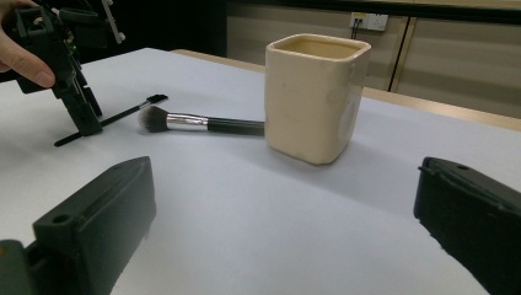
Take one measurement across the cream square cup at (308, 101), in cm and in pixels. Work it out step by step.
True span: about 13.1 cm
Edge pixels: (299, 159), (320, 36)
Apparent span = sqrt((320 - 299)^2 + (159 - 36)^2) = 125 px
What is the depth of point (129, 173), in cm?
7.4
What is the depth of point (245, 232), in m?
0.20
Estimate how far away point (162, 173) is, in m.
0.26
